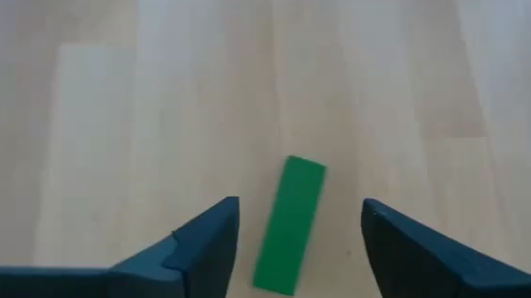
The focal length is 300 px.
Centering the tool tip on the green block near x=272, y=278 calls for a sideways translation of 1.1 centimeters to the left.
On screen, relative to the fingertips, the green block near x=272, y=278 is lower.
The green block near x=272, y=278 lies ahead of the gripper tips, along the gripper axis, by 4.4 centimeters.
